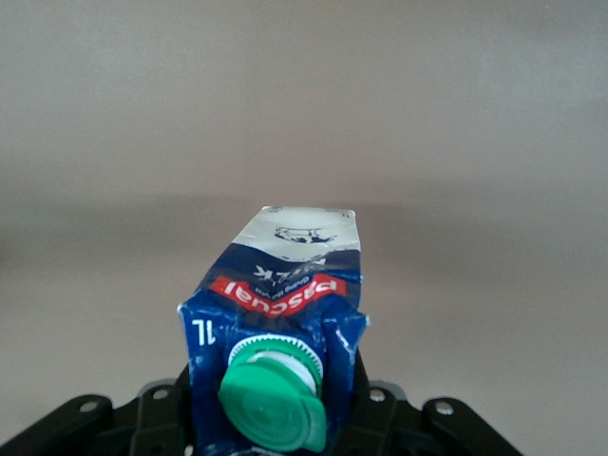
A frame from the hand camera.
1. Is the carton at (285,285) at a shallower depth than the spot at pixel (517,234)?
Yes.
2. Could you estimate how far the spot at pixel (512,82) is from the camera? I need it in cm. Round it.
Roughly 46 cm.
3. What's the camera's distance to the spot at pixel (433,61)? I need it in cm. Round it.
Roughly 45 cm.
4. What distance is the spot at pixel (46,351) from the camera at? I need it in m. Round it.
Roughly 0.56 m.
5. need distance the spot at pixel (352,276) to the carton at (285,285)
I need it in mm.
Roughly 25 mm.
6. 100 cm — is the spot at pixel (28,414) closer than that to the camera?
Yes.
